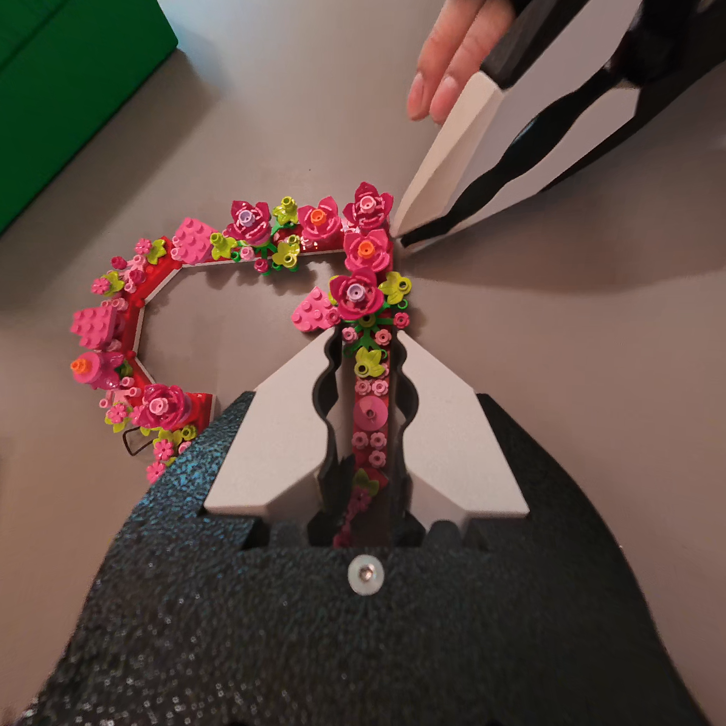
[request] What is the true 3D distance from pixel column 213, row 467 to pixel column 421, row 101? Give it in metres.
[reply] around 0.155 m
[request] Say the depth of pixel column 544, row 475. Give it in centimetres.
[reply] around 7.0 cm
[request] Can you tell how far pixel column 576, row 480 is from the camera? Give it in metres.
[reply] around 0.129 m
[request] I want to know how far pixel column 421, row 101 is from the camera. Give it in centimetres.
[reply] around 12.6 cm
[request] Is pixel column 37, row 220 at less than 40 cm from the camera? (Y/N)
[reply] Y
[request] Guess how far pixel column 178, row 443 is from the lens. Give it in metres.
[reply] around 0.154 m
